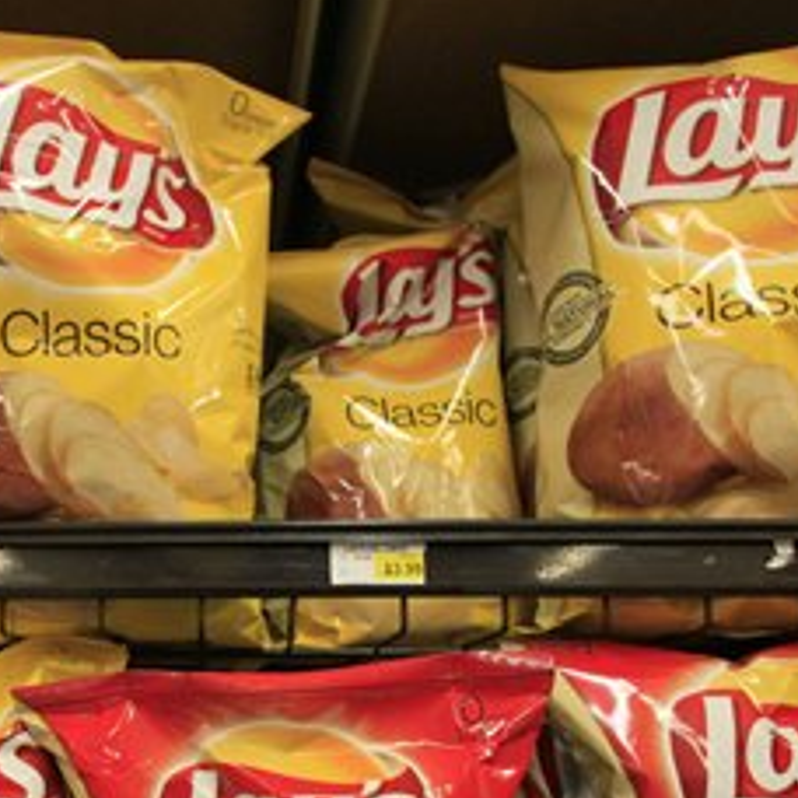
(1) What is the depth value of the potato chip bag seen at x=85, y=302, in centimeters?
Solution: 82.8 cm.
